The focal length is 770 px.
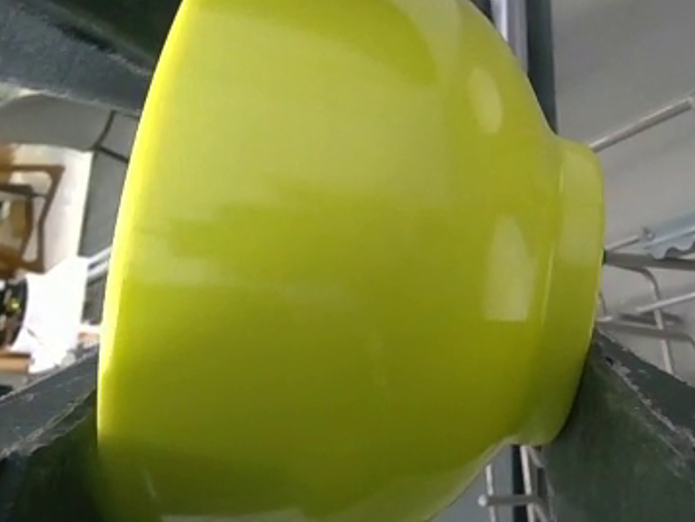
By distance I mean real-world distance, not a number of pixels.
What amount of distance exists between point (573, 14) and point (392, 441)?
0.425 meters

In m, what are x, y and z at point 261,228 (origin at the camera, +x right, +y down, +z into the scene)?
(-0.009, -0.004, 0.086)

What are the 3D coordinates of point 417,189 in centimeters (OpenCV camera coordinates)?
(0.8, -0.9, 9.1)

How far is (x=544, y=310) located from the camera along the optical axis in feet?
0.339

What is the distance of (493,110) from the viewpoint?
9.9 cm

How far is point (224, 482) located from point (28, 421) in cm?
2.3

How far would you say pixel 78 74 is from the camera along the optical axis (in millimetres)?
108

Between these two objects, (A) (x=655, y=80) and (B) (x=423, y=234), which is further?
(A) (x=655, y=80)

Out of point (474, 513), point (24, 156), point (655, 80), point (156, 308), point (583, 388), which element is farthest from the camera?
point (24, 156)

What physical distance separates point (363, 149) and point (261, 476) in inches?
1.59

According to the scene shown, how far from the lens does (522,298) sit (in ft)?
0.326

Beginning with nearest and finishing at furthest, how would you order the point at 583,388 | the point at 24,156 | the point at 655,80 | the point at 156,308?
the point at 156,308
the point at 583,388
the point at 655,80
the point at 24,156

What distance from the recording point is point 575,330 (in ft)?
0.346

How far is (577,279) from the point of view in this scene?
10.4cm

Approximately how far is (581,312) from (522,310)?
0.036ft

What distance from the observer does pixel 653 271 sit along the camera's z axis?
37.5 centimetres

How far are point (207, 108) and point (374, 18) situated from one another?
0.027 meters

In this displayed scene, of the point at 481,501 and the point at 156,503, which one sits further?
the point at 481,501

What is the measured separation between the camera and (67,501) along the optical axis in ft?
0.282

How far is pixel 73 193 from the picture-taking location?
13.597 feet

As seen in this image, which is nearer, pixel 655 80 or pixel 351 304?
pixel 351 304

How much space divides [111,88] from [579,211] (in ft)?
0.224

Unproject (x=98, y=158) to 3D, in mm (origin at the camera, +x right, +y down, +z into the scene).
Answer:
(-1252, -519, 3875)
